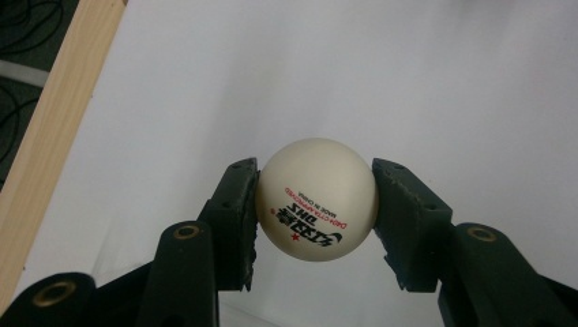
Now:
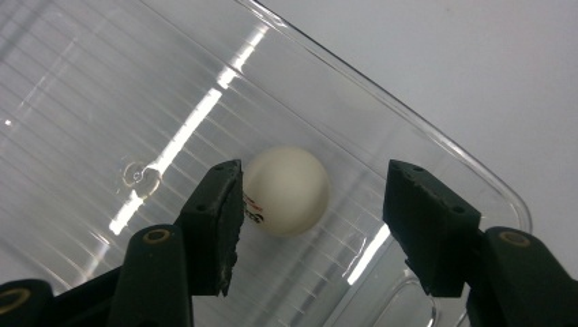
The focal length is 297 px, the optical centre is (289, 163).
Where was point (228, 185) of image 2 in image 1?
on the gripper
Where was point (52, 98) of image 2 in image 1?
out of view
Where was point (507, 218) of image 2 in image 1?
out of view
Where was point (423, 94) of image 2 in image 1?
[370, 289]
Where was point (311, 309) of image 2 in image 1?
out of view
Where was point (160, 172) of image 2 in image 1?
out of view
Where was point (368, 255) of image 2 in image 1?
out of view
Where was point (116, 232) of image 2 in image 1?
out of view
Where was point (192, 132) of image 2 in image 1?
out of view
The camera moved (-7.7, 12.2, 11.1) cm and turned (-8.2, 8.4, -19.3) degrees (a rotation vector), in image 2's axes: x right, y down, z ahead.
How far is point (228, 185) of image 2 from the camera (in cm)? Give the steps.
Same point in image 1: it moves with the camera, so can't triangulate
Depth by eye ≈ 8.2 cm
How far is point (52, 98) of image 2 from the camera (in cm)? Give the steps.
Same point in image 1: out of view, so can't triangulate
Depth by eye ≈ 16.5 cm
